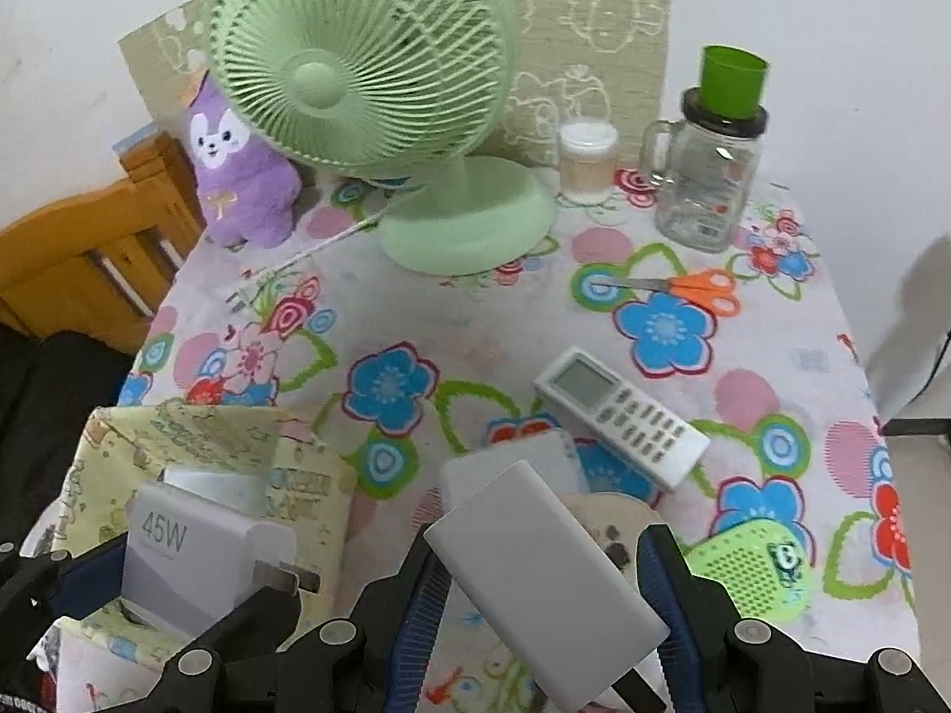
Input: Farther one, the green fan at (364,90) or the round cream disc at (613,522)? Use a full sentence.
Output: Measured from the camera, the farther of the green fan at (364,90) and the round cream disc at (613,522) is the round cream disc.
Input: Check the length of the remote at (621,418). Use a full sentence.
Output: The span of the remote at (621,418) along its longest direction is 12.0 centimetres.
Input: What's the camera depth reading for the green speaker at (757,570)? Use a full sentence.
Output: By my estimate, the green speaker at (757,570) is 28.0 centimetres from the camera.
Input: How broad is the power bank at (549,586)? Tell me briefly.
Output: Measured across, the power bank at (549,586) comes to 2.5 centimetres.
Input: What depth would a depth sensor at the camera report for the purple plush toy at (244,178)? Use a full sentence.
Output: From the viewpoint of this photo, the purple plush toy at (244,178) is 38.5 centimetres away.
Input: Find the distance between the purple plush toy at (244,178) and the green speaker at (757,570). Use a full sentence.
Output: The green speaker at (757,570) lies at a distance from the purple plush toy at (244,178) of about 55.6 centimetres.
